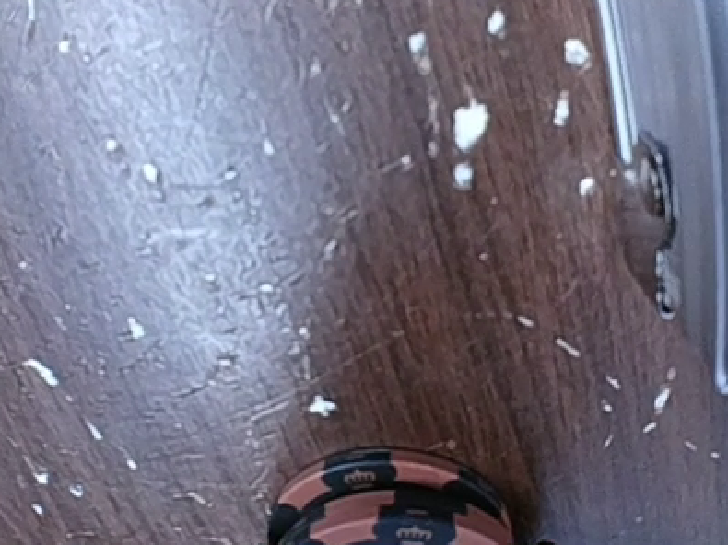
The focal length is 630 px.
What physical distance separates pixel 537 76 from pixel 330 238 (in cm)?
3.2

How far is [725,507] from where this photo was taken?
0.092 m

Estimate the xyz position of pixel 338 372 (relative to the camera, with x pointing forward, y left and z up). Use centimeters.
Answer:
(8.6, 0.4, -1.4)

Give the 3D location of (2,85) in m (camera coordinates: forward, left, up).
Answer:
(0.075, 0.051, 0.025)

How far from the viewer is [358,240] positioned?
0.259 ft

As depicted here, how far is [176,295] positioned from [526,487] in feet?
0.197

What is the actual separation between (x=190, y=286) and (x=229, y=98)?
0.026 m

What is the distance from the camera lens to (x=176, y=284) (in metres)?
0.084

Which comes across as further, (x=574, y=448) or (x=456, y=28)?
(x=574, y=448)

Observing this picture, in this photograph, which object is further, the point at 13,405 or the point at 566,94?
the point at 13,405

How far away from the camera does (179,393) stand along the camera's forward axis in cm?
9.1

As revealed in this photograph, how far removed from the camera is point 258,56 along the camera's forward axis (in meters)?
0.071

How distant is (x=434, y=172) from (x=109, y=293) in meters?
0.049

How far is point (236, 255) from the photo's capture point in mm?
81

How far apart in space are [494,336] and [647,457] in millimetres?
34

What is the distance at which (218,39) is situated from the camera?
71mm

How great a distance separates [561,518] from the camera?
3.70 inches

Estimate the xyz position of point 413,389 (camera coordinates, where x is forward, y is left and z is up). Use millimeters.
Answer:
(86, -7, -16)

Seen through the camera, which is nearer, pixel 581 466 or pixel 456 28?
pixel 456 28

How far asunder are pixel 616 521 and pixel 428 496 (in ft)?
0.118

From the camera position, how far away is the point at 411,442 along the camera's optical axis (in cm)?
9.0
